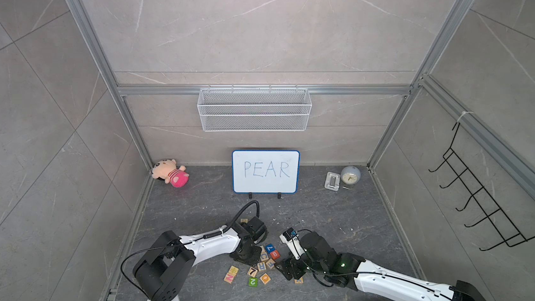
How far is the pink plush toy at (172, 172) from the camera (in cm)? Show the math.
Actual span ≈ 17.3 cm
Opposite edges: (155, 164), (188, 180)
Span in pixels = sqrt((188 - 155)^2 + (180 - 164)^2) = 37 px
Focal length ≈ 230 px
Distance from the camera = focal length * actual span / span in pixels = 230 * 17.3 / 37 = 107.5 cm
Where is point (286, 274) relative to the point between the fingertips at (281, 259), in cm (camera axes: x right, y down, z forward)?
0.4, 1.5, -9.3
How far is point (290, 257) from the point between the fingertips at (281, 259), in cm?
9.8
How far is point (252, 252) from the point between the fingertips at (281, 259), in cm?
10.9
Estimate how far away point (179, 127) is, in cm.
108.8
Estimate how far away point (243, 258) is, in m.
0.785
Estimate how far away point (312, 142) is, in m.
1.159
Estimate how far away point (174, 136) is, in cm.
112.8
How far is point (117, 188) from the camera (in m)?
0.970
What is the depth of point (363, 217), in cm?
103.8
